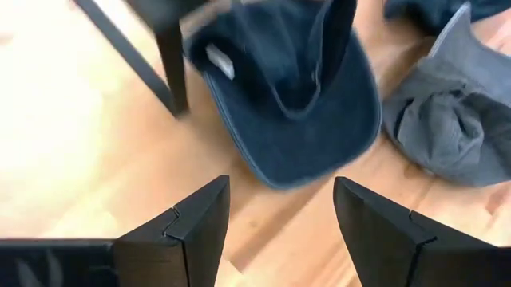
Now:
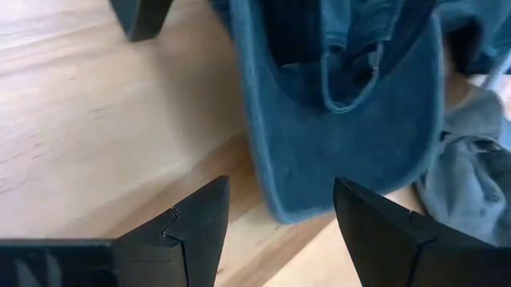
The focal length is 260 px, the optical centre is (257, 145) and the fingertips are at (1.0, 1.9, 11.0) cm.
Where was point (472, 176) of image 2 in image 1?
[449, 123]
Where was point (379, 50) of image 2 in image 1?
[317, 68]
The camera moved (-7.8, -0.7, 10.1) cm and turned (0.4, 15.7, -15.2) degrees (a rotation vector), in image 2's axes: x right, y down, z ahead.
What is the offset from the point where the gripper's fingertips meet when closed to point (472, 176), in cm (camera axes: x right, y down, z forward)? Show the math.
Match in image 1: (449, 123)
Lens distortion: small
Corrected for the turn = (449, 123) rotated by (-0.4, -15.7, 15.2) degrees = (355, 163)
Shift in x = 355 - 472 = -117 px
Pixels from centre = 355 - 257 = 98 px
Depth = (focal length * move right - pixels from centre * move ahead) / shift = (260 * (-7.8) - 98 * 10.1) / (-117) = (-2028 - 989.8) / (-117) = -3017.8 / (-117) = 25.8 cm
Right of the camera: about 21.7 cm
Down from the camera: about 3.1 cm
From the fingertips = (right, down, depth) - fingertips = (21.7, 3.1, 25.8) - (1.0, 1.9, 11.0) = (20.7, 1.2, 14.8) cm
If I closed now, would that point be between the fingertips? no
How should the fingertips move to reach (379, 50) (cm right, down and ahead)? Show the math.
Match in image 1: (317, 68)
Lens distortion: small
Corrected for the turn = (317, 68) rotated by (-0.4, -15.7, 15.2) degrees = (263, 81)
Shift in x = 263 - 379 = -116 px
Pixels from centre = 263 - 257 = 6 px
Depth = (focal length * move right - pixels from centre * move ahead) / shift = (260 * (-7.8) - 6 * 10.1) / (-116) = (-2028 - 60.6) / (-116) = -2088.6 / (-116) = 18.0 cm
Right of the camera: about 8.6 cm
Down from the camera: about -6.7 cm
From the fingertips = (right, down, depth) - fingertips = (8.6, -6.7, 18.0) - (1.0, 1.9, 11.0) = (7.6, -8.6, 7.0) cm
If I closed now, would that point be between the fingertips? no
